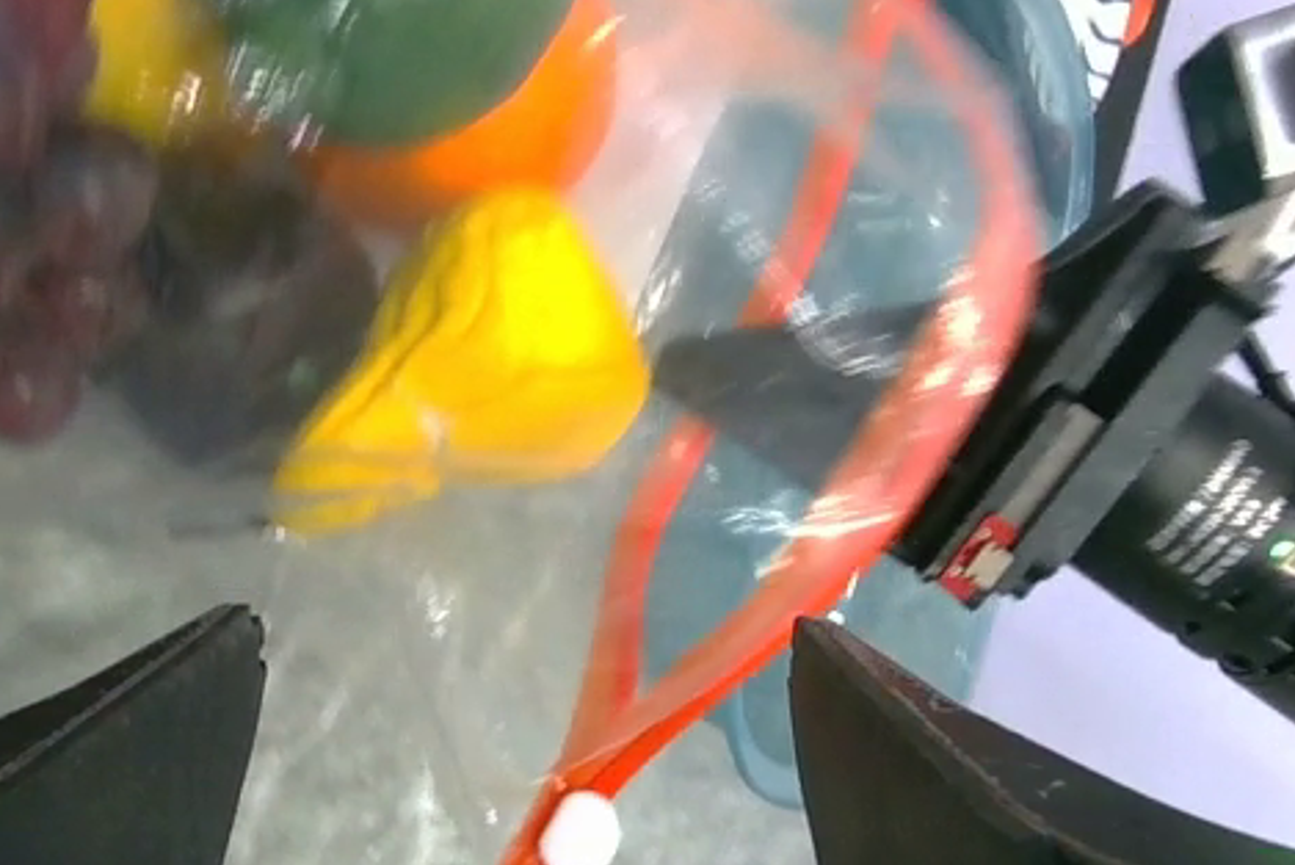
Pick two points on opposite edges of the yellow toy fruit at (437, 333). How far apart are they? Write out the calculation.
Real size ≈ 5.0 cm
Edge pixels: (418, 247), (471, 482)
Apparent size = √((471 − 418)² + (482 − 247)²) = 241 px
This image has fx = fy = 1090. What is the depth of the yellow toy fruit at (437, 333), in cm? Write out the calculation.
Depth = focal length × real size ÷ apparent size = 1090 × 5.0 ÷ 241 = 22.6 cm
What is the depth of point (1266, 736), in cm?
70.0
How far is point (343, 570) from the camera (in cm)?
33.8
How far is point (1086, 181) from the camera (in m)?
0.55
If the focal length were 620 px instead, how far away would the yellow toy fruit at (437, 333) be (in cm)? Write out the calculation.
Depth = focal length × real size ÷ apparent size = 620 × 5.0 ÷ 241 = 12.9 cm
